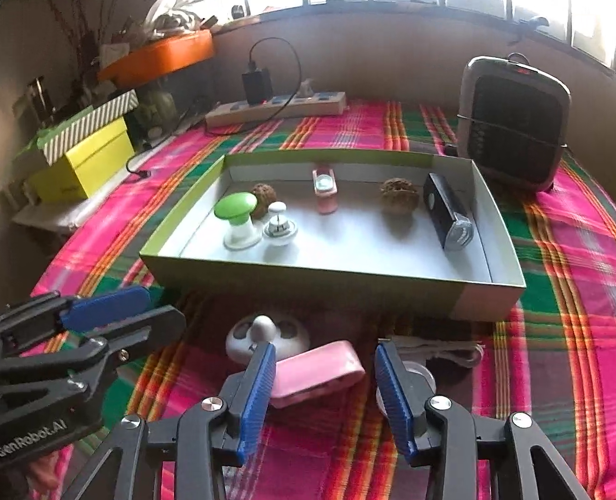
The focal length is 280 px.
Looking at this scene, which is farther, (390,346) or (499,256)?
(499,256)

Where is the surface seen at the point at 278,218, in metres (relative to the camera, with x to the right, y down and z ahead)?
(-0.021, -0.023, 0.201)

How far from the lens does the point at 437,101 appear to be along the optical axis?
47.6cm

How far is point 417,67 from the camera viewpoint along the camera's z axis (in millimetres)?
444

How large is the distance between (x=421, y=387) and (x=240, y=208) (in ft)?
0.539

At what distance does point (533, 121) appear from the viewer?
0.182 meters

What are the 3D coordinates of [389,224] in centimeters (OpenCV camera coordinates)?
(6.3, -2.0, 21.3)

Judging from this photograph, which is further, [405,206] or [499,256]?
[405,206]

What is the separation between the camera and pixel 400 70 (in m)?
0.462

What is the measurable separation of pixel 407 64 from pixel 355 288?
1.716 feet

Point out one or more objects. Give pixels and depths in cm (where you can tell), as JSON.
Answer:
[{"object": "white round toy", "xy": [268, 336]}, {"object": "shallow box", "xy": [339, 288], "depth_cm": 14.6}, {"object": "orange tray", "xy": [160, 58]}, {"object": "pink case", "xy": [318, 375], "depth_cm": 11.6}, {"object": "white disc", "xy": [426, 373]}, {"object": "green mushroom toy", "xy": [235, 212], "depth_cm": 19.6}]

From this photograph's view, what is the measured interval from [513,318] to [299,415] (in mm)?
141

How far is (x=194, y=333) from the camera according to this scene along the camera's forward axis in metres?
0.166

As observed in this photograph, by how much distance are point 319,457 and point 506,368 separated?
0.113 metres

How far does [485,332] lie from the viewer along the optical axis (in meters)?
0.138

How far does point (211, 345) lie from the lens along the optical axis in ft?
0.519

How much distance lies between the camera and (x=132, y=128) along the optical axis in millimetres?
522

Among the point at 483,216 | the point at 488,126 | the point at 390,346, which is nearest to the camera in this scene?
the point at 390,346
